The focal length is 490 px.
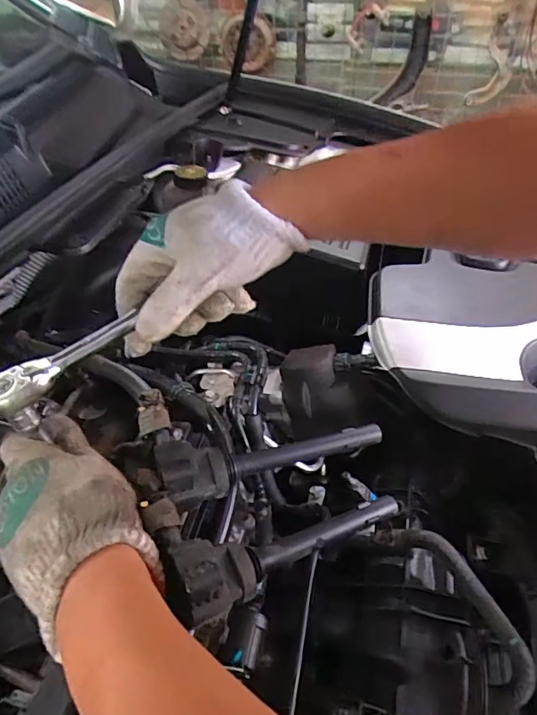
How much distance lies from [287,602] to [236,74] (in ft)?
3.185

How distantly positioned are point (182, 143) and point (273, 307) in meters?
0.381

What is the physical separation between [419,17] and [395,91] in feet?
0.941

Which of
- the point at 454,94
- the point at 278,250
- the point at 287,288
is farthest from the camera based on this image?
the point at 454,94

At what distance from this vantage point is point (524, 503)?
0.586m

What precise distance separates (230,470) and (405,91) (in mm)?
2273

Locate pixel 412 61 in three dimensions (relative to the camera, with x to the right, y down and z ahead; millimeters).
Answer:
(640, -1314, 2184)

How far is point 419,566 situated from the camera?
397 millimetres

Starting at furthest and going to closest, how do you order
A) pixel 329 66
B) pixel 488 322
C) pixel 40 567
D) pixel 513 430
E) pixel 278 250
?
pixel 329 66, pixel 488 322, pixel 513 430, pixel 278 250, pixel 40 567

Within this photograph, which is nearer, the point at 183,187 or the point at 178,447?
the point at 178,447

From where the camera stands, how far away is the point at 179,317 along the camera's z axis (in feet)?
1.101

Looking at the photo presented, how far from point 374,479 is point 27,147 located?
0.546 metres

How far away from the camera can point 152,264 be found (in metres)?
0.344

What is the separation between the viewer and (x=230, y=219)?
31.8 centimetres

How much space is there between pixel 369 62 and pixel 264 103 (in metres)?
1.618

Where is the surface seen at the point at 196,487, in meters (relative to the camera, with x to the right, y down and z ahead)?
(-0.051, 0.091, 0.344)

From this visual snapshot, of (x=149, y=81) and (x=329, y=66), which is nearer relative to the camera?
(x=149, y=81)

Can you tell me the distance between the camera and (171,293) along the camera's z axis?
0.327 meters

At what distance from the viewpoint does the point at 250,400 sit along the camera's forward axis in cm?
44.9

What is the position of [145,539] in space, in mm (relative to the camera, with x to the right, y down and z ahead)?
(-74, 109, 294)

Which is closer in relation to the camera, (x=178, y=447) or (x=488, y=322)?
(x=178, y=447)

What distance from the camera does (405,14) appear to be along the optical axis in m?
2.142

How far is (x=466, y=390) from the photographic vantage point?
43.1 cm
